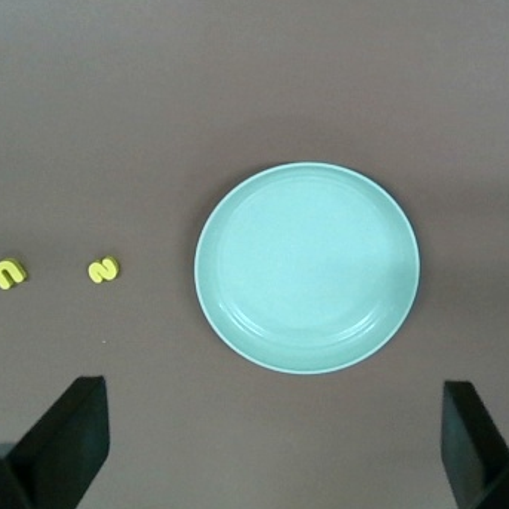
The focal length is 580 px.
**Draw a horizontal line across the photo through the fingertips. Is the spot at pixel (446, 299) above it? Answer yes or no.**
Yes

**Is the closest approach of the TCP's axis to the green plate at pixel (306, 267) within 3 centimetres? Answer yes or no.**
No

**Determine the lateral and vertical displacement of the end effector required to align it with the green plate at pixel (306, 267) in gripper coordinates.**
0.1 inches to the right and 2.3 inches down

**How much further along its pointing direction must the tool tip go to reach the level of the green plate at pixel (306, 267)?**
Around 14.2 inches

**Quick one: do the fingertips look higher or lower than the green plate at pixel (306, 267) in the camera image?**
Lower

